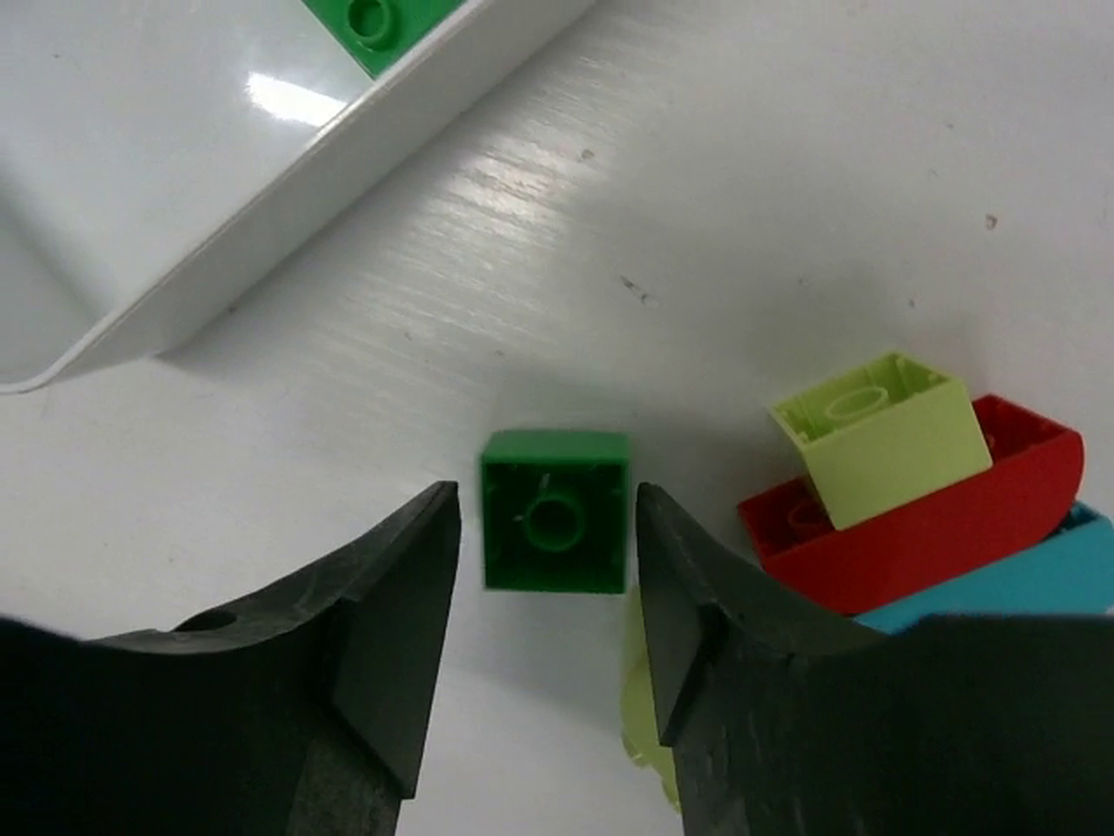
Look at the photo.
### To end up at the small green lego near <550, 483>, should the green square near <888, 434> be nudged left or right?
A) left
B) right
A

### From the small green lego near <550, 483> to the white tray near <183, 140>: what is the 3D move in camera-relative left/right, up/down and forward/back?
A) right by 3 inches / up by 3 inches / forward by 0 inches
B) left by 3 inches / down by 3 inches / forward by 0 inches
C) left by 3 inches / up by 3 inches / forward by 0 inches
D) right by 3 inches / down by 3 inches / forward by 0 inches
C

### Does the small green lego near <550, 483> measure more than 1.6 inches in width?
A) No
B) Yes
A

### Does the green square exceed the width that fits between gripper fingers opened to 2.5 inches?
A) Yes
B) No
B

